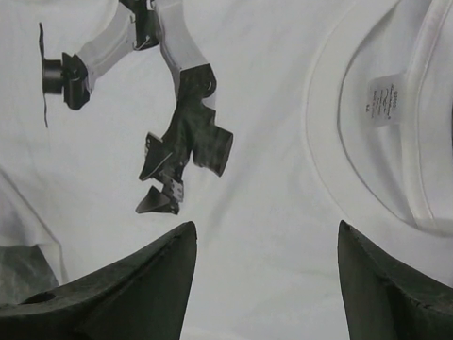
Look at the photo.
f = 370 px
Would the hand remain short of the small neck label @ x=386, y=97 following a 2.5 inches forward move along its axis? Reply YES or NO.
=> YES
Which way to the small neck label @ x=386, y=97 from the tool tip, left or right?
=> right
